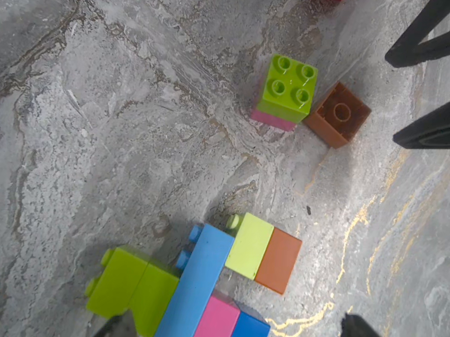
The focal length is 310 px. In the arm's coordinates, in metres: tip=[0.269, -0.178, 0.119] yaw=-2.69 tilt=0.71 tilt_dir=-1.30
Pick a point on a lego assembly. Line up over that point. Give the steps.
Lego assembly: at (200, 296)
Going straight down, the gripper lands at: (216, 290)
Gap right in the picture ≈ -0.008 m
Gap up in the picture ≈ -0.003 m
Picture right, in the arm's axes = (cos(yaw), sin(yaw)) = (cos(-2.69), sin(-2.69)) = (-0.900, -0.436)
Picture up, in the arm's axes = (-sin(yaw), cos(yaw)) = (0.436, -0.900)
Move = gap right × picture right + gap up × picture up = -0.008 × (-0.900, -0.436) + (-0.003) × (0.436, -0.900) = (0.006, 0.006) m
Goal = tip + move = (0.269, -0.178) + (0.006, 0.006) = (0.275, -0.172) m
Length of the move = √(0.006² + 0.006²) = 0.008 m
Lined up before the move (within 0.02 m)? 0.008 < 0.02, so yes
